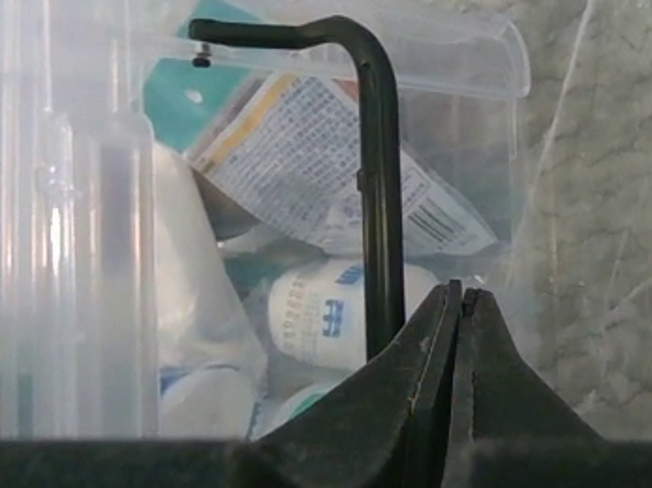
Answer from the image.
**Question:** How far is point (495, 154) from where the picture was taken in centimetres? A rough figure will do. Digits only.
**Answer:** 23

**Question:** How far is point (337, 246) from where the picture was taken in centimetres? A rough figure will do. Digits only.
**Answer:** 25

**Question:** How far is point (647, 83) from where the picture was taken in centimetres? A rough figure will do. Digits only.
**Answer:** 18

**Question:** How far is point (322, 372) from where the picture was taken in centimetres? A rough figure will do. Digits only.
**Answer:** 24

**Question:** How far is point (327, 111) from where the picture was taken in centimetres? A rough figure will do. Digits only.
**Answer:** 21

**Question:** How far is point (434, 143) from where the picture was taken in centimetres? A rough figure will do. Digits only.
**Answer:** 23

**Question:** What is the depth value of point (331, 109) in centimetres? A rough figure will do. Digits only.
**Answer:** 21

